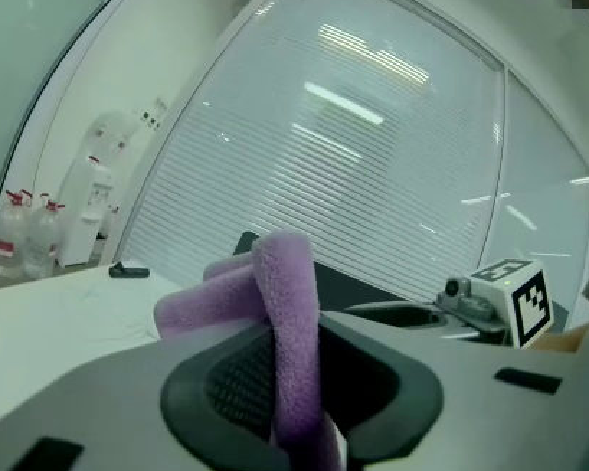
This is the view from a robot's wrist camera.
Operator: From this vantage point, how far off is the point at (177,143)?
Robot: 63 cm
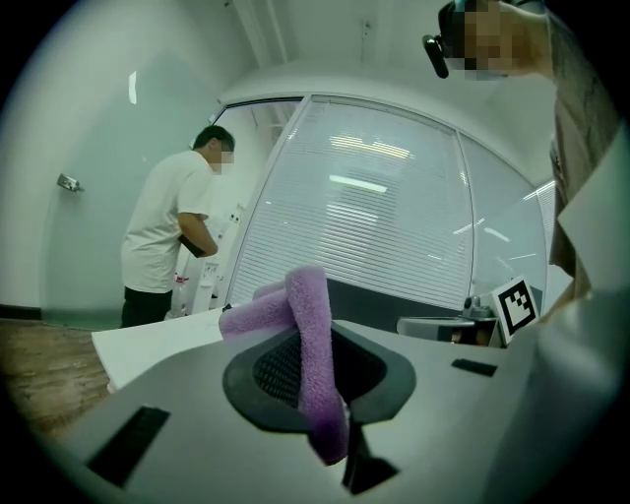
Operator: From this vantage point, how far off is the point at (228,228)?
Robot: 209 cm
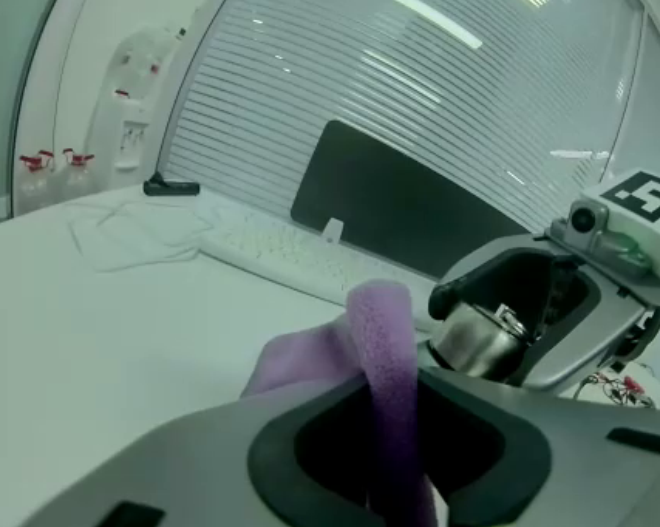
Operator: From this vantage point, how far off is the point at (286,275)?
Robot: 31 cm
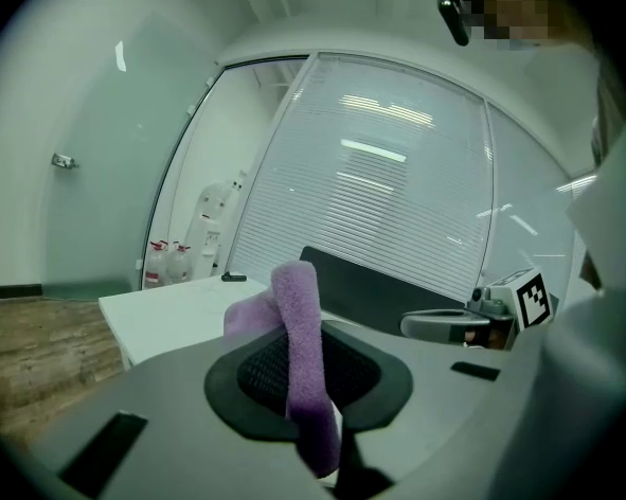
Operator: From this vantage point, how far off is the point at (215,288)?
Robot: 53 cm
